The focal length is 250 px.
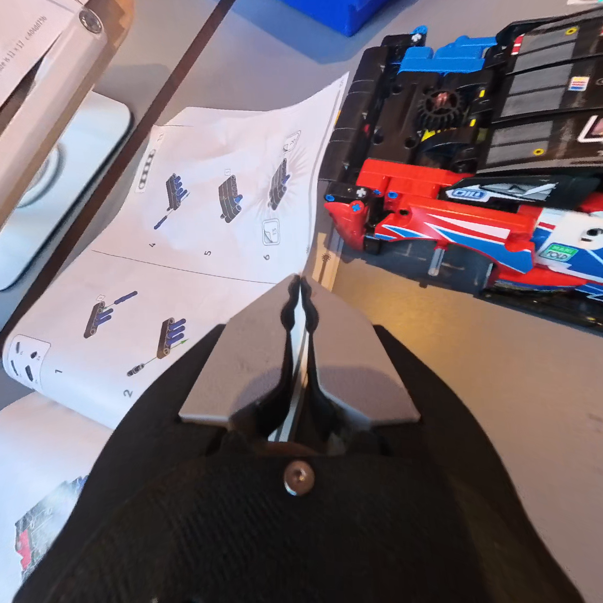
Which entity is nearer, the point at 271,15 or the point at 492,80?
the point at 492,80

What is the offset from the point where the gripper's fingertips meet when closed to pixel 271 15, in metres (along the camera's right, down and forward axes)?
(-0.029, -0.263, 0.094)

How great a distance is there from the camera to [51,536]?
0.133m

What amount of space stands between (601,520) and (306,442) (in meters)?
0.137

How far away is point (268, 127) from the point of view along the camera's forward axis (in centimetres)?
18.4

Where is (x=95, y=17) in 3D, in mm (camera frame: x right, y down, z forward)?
(-143, -197, 176)

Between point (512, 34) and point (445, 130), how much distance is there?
54 millimetres

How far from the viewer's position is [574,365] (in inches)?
5.06

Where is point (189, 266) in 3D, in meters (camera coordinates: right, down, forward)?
(-0.081, -0.026, 0.183)

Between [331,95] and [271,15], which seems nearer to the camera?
[331,95]

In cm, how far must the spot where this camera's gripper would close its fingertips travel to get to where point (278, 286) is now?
3.6

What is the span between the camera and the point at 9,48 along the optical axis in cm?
16.0

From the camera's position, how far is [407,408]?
0.067 m

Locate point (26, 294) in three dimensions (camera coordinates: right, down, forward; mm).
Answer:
(-255, -6, 235)

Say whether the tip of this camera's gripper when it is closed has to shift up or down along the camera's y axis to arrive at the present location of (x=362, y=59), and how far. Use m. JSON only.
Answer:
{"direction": "up", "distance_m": 0.125}

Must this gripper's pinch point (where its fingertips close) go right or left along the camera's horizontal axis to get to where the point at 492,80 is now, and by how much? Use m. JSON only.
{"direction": "right", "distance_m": 0.088}

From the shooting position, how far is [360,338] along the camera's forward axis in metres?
0.090

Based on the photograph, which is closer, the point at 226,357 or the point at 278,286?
the point at 226,357

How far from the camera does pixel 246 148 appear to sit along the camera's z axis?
0.633 feet

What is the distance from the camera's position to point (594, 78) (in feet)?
0.307

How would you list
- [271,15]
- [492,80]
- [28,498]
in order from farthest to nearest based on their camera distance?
1. [271,15]
2. [28,498]
3. [492,80]

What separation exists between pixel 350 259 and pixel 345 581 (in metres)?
0.152

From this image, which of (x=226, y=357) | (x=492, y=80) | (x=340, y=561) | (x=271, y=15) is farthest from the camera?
(x=271, y=15)

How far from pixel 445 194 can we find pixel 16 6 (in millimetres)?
286

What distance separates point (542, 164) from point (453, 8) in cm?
20.9

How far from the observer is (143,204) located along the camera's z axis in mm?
218

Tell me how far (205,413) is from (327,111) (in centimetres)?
16.3
